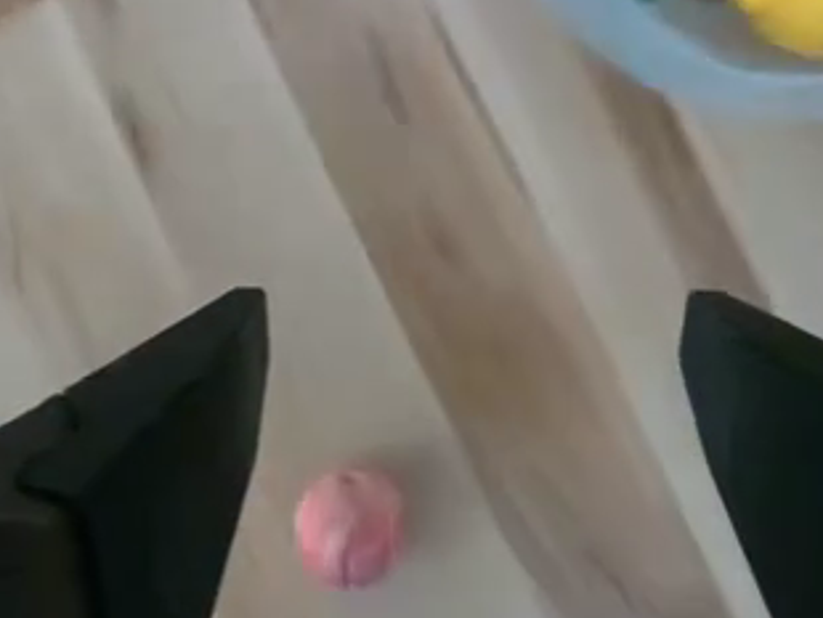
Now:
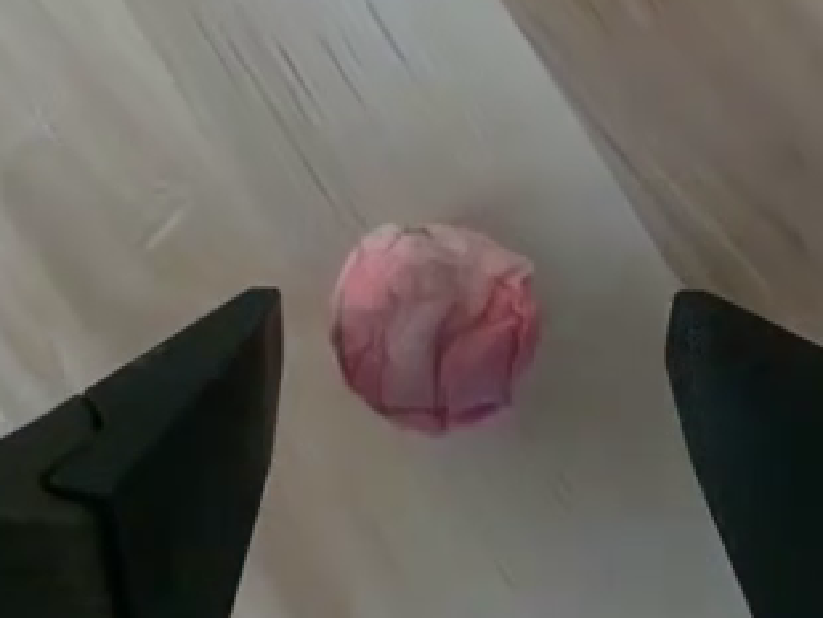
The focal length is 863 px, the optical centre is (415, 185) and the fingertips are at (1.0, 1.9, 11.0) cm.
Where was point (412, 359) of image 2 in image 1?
[334, 554]
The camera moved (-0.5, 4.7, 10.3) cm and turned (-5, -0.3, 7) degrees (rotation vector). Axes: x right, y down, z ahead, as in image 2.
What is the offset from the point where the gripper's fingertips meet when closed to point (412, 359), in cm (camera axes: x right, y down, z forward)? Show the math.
Same point in image 1: (334, 554)
Lens distortion: small
With the camera's turn undone = (334, 554) rotated by (5, 0.3, -7) degrees = (381, 474)
Parallax in y = 474 - 359 = 115 px
Pixels from centre = 474 - 185 = 289 px
Depth = (focal length * move down - pixels from centre * move ahead) / parallax = (863 * 4.7 - 289 * 10.3) / 115 = (4056.1 - 2976.7) / 115 = 1079.4 / 115 = 9.4 cm
Right of the camera = (x - centre x) * depth / focal length = (412 - 415) * 9.4 / 863 = 0.0 cm
Down from the camera = (y - centre y) * depth / focal length = (359 - 185) * 9.4 / 863 = 1.9 cm
From the fingertips = (right, down, depth) - fingertips = (0.0, 1.9, 9.4) - (1.0, 1.9, 11.0) = (-1.0, 0.0, -1.6) cm
Between the fingers? yes
